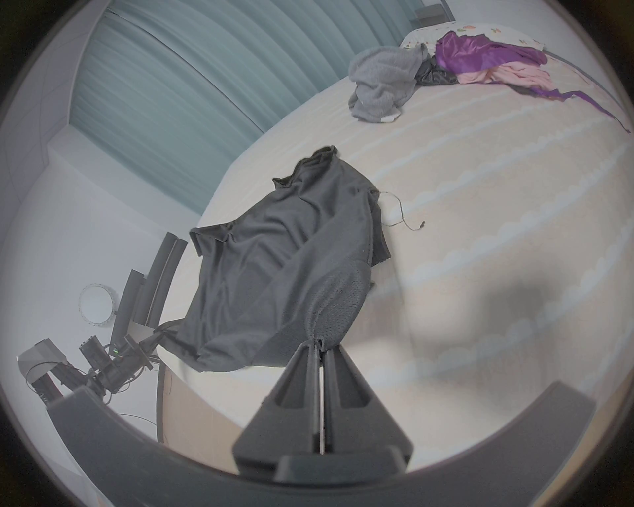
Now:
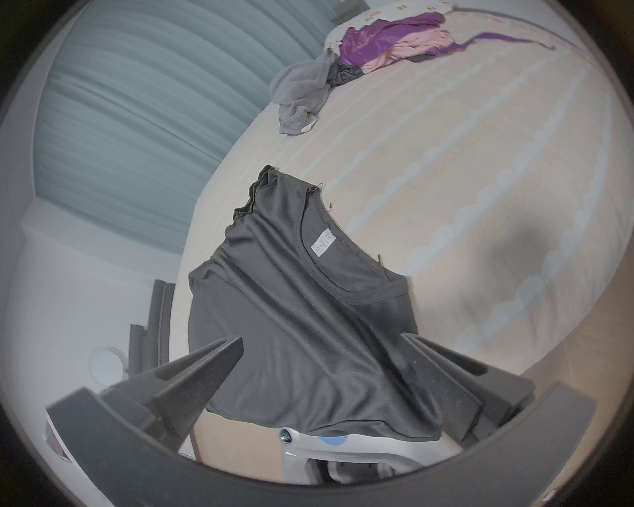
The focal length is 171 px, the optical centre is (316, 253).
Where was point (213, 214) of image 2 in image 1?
[246, 183]
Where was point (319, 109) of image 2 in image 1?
[402, 102]
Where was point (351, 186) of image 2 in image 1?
[453, 209]
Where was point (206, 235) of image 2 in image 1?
[233, 204]
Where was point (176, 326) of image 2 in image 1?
[176, 289]
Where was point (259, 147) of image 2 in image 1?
[317, 124]
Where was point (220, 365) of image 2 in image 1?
on the gripper
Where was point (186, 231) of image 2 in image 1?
[210, 192]
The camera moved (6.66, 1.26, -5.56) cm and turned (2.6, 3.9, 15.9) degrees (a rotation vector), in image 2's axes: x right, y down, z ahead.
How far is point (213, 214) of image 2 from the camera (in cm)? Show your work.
Match in image 1: (246, 183)
Lens distortion: too large to triangulate
Depth by eye ≈ 62.3 cm
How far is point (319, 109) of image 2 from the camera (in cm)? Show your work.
Match in image 1: (402, 102)
Lens distortion: too large to triangulate
Depth by eye ≈ 34.2 cm
